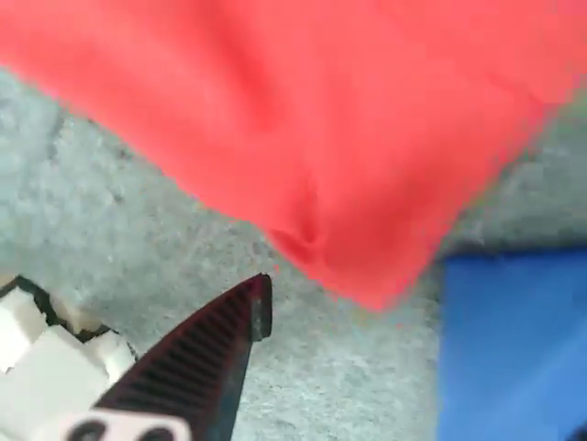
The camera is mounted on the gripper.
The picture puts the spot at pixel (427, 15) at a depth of 5 inches.
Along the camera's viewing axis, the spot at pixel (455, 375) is 7 inches out.
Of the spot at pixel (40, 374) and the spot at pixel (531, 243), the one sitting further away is the spot at pixel (40, 374).
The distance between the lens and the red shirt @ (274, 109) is 6 inches.
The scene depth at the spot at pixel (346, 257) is 7 inches.
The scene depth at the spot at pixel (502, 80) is 5 inches.
